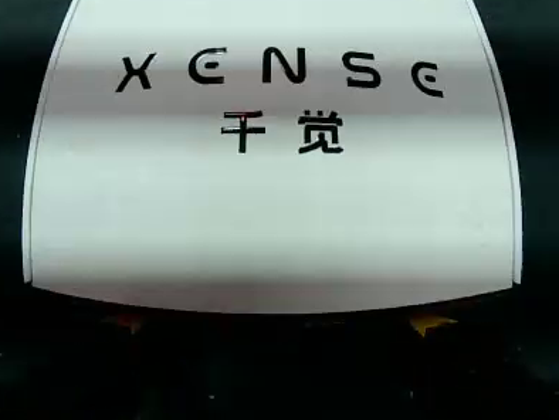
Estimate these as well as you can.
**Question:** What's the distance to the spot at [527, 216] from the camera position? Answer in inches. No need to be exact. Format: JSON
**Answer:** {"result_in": 5}

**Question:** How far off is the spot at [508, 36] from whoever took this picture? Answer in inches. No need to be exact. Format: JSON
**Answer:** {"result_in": 5}

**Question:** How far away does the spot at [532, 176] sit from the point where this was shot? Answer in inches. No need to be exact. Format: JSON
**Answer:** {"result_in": 5}

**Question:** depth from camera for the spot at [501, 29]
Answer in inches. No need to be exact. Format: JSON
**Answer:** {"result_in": 5}

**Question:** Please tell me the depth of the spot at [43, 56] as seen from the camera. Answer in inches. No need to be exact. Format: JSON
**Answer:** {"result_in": 5}

